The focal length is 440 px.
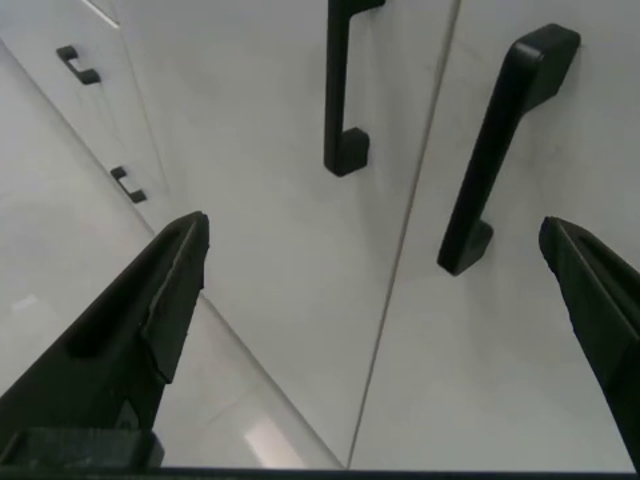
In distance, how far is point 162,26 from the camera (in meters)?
0.343

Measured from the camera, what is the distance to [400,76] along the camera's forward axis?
180 millimetres

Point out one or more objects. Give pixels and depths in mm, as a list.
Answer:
- door handles (500, 146): 139 mm

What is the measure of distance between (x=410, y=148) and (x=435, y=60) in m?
0.043

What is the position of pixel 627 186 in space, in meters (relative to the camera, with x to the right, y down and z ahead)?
(0.098, -0.017, 0.132)

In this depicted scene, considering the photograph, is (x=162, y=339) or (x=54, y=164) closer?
(x=162, y=339)

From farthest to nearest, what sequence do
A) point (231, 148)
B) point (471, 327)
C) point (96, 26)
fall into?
point (96, 26) > point (231, 148) > point (471, 327)

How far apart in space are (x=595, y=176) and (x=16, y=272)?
103.9 centimetres

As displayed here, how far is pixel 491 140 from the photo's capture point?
13.9 cm

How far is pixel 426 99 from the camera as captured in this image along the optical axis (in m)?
0.177

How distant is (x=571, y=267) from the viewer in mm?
105

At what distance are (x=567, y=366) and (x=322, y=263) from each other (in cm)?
17.9

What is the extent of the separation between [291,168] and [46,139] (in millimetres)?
1186

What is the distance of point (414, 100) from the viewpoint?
7.14 inches

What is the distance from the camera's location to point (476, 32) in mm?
149

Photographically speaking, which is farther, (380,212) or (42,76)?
(42,76)

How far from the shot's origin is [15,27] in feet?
3.179

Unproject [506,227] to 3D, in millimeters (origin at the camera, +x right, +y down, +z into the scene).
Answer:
(77, -5, 177)
